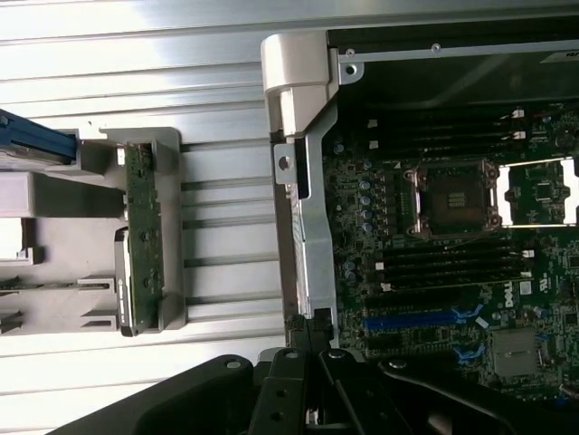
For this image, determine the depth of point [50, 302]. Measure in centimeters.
36.3 cm.

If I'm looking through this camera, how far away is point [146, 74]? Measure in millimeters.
366 mm.

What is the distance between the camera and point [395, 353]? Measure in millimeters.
360 mm.

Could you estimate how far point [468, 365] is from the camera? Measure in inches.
14.1 in.

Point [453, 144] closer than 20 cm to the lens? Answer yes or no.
No.

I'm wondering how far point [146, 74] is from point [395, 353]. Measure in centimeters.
38.4 cm.

